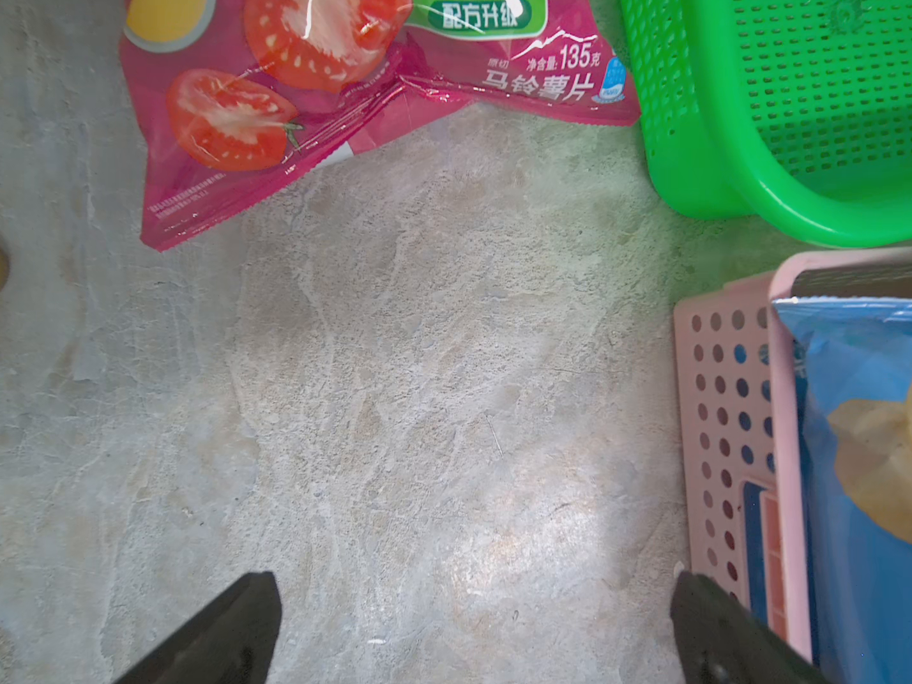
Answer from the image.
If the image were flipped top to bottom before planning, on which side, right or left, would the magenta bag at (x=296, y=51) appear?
left
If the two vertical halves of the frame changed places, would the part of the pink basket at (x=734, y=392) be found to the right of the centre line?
no
